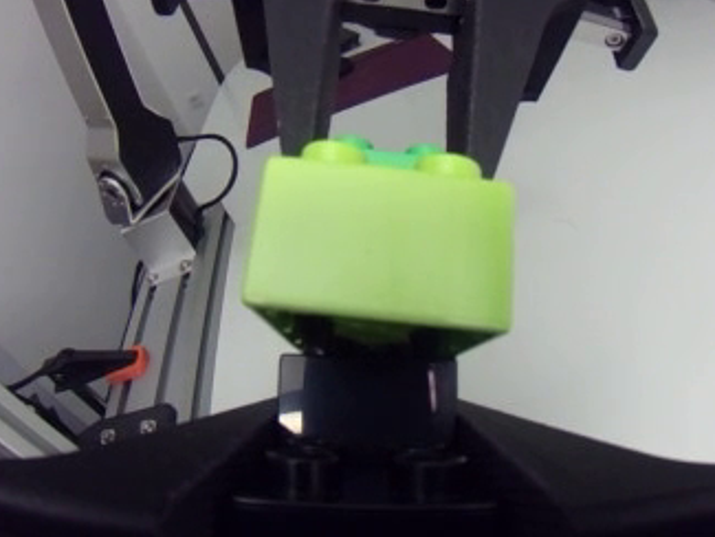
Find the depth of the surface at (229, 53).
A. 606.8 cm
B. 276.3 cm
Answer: B
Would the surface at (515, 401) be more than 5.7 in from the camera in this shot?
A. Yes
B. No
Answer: A
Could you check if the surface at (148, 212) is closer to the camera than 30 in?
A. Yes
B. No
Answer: A
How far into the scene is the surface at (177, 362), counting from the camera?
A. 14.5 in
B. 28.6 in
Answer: A
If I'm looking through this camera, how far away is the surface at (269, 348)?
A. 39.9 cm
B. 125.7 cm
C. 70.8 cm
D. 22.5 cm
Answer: A
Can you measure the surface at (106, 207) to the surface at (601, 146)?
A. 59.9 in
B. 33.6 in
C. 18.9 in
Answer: C
